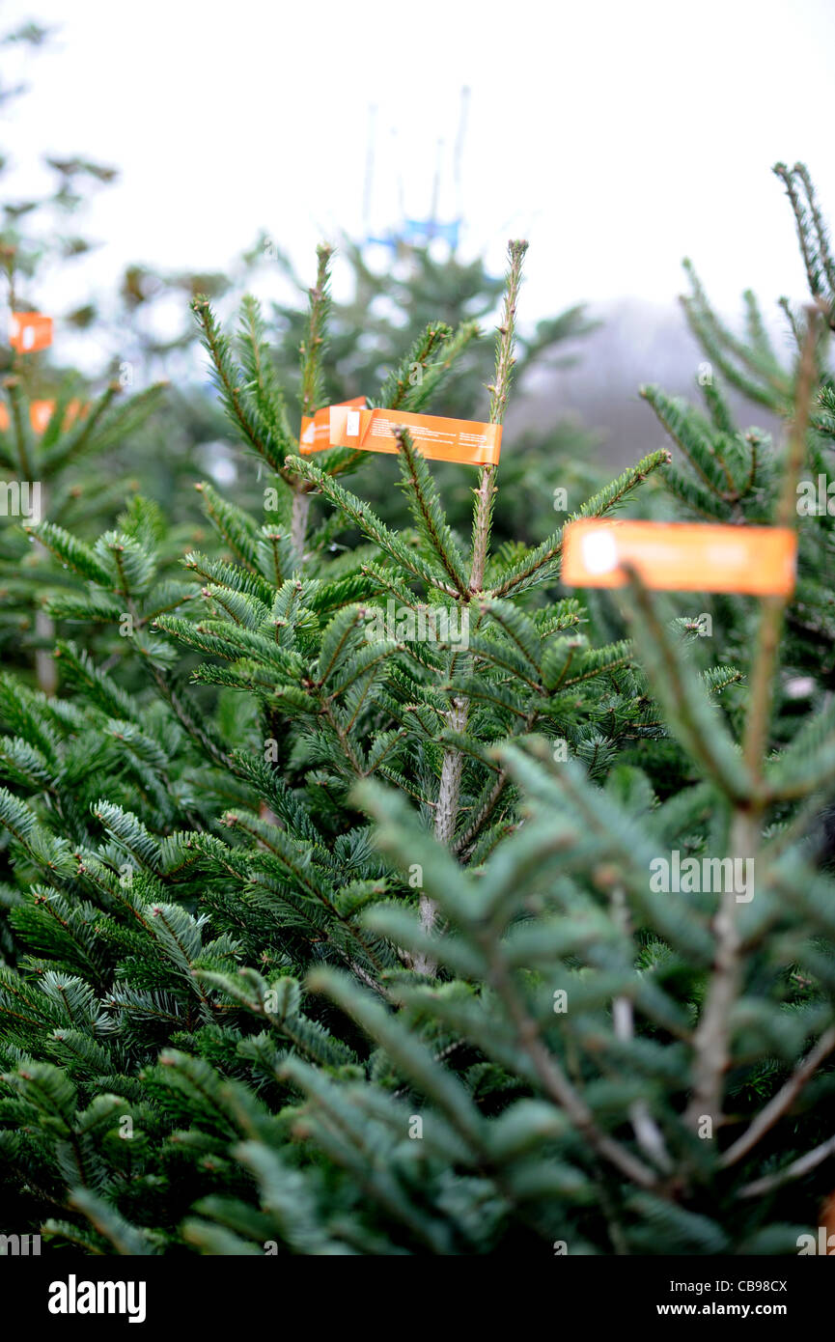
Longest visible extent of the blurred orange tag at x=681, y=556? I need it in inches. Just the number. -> 5.1
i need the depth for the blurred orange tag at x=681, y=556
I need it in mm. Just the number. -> 551
